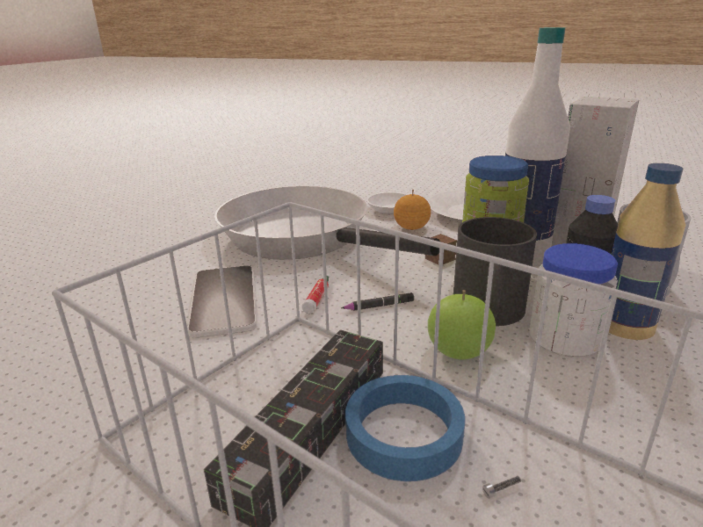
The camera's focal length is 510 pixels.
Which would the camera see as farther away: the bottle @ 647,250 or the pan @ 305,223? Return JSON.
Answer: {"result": "pan"}
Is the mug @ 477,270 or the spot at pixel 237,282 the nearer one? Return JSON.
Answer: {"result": "mug @ 477,270"}
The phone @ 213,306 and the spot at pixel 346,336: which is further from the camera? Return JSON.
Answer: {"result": "phone @ 213,306"}
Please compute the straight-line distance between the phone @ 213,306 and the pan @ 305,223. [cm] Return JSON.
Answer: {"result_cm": 29}
